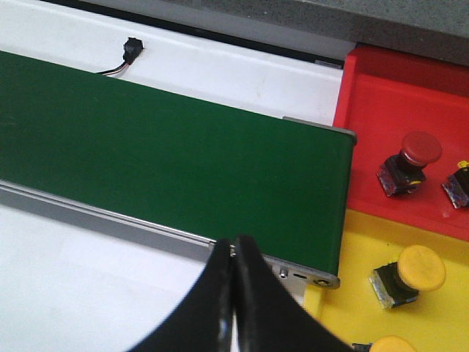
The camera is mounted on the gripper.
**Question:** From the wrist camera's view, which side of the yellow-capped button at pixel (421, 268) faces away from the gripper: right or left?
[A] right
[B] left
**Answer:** A

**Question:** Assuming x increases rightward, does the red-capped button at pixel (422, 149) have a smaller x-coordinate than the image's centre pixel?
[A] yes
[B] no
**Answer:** B

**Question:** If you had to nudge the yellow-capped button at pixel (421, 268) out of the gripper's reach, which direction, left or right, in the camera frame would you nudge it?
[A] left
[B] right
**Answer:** B

